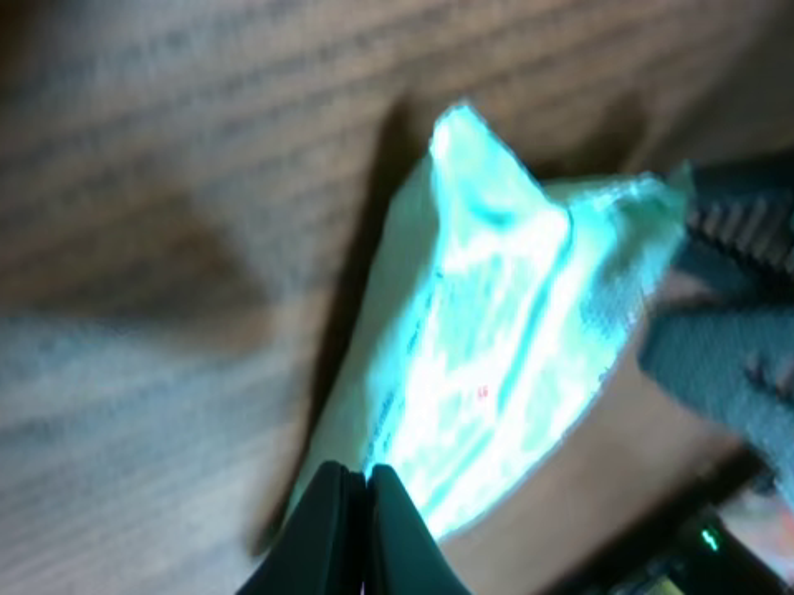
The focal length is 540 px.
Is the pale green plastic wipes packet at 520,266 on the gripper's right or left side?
right
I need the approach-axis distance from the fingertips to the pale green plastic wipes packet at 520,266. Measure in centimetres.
2.0 centimetres
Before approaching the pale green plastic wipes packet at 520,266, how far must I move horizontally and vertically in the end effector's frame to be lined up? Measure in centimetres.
3.1 centimetres right / 3.5 centimetres up
